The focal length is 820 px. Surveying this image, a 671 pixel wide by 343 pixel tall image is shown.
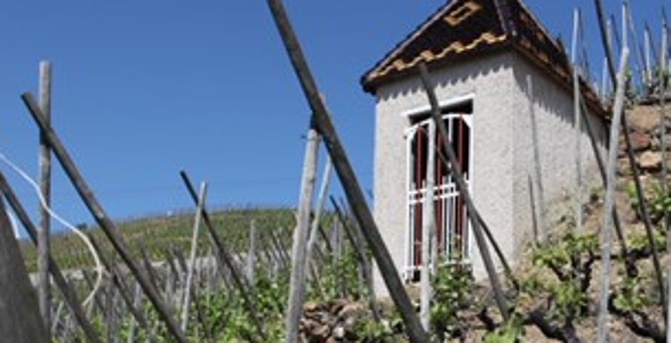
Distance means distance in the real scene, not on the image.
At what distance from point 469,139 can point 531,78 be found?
1202mm

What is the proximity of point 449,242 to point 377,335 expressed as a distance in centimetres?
340

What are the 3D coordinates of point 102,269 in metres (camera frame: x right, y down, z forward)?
(-0.90, 0.39, 3.40)

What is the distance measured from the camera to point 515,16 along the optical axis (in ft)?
37.6

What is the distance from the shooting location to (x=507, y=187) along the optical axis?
34.1 ft

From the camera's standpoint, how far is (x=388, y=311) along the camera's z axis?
9671mm

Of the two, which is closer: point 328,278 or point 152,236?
point 328,278

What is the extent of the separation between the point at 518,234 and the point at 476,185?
2.83 feet

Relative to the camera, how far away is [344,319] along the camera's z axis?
957 centimetres

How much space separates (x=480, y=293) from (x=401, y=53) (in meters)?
3.95

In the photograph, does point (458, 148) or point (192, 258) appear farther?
point (458, 148)

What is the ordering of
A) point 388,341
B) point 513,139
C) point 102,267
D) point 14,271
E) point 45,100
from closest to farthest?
point 14,271 → point 102,267 → point 45,100 → point 388,341 → point 513,139

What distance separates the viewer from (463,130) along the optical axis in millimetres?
11049

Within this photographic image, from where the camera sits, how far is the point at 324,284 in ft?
41.1

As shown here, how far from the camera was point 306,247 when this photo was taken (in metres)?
3.60

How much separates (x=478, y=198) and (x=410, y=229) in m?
1.10

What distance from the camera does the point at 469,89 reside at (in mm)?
10865

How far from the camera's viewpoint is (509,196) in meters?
10.4

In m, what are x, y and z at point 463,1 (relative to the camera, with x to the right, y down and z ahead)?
(1.85, -2.44, 11.80)

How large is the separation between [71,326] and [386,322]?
7.54 meters

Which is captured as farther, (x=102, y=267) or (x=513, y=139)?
(x=513, y=139)

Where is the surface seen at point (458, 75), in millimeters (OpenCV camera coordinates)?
(1681, -1285, 11051)

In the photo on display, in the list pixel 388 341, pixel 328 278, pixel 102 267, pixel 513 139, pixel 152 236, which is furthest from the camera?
pixel 152 236
